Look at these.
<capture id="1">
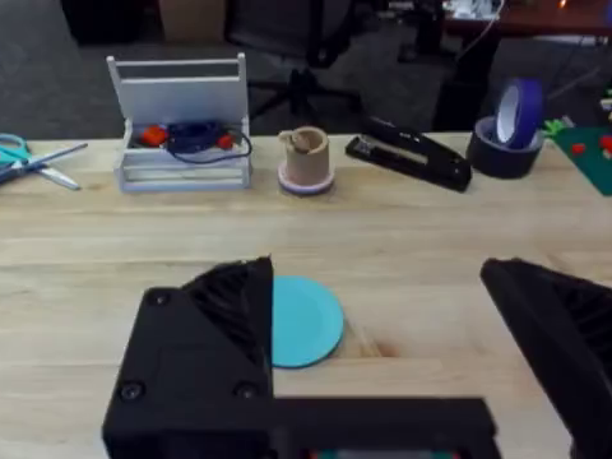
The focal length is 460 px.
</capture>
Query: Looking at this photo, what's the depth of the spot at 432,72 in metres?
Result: About 2.842 meters.
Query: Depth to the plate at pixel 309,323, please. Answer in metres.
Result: Around 0.496 meters.
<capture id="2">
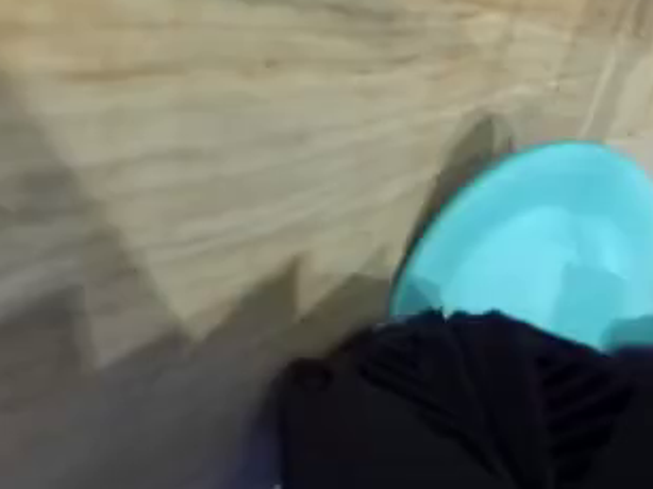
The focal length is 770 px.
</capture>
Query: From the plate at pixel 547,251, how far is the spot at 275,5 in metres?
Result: About 0.121 meters.
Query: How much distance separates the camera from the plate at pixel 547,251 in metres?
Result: It's about 0.212 meters away.
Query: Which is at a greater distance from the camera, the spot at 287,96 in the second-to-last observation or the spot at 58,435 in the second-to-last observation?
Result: The spot at 287,96 in the second-to-last observation is the farther one.
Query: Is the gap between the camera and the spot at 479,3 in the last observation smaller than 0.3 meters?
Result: yes
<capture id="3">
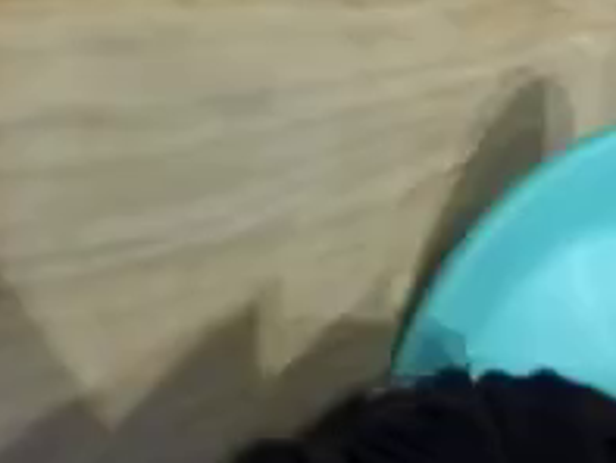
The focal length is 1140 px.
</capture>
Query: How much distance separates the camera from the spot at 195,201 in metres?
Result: It's 0.128 meters away.
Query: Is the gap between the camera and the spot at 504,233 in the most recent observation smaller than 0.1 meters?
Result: no
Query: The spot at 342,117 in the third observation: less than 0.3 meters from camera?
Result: yes
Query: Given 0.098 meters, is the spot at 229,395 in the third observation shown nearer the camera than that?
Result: no
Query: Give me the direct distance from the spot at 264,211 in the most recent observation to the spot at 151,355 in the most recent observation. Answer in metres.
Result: Best guess: 0.025 meters.
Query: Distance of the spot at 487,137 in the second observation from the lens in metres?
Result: 0.233 meters.
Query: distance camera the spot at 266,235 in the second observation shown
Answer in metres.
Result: Roughly 0.137 meters.
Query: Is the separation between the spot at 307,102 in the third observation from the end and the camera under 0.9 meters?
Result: no
